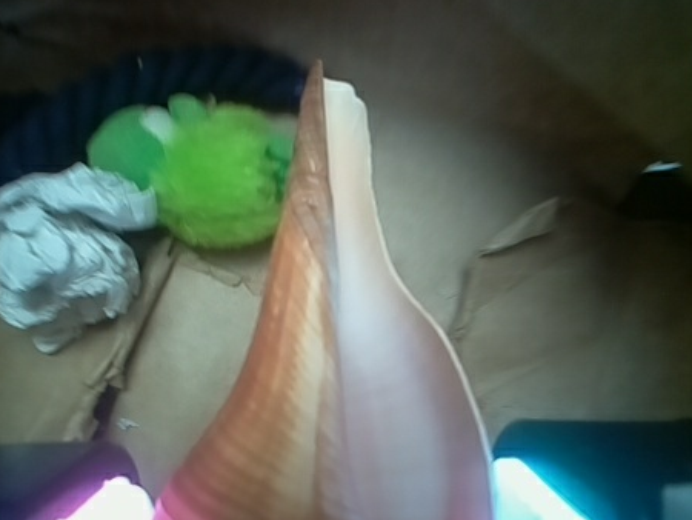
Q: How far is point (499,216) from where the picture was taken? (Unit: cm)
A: 19.7 cm
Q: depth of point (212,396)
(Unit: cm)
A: 17.7 cm
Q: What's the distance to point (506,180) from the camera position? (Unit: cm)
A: 19.8 cm
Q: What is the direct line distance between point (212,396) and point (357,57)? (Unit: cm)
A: 13.3 cm
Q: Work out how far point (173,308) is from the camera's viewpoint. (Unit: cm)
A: 18.2 cm
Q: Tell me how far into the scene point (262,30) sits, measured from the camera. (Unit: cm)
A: 18.5 cm
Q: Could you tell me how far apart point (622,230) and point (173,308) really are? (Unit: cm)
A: 16.6 cm
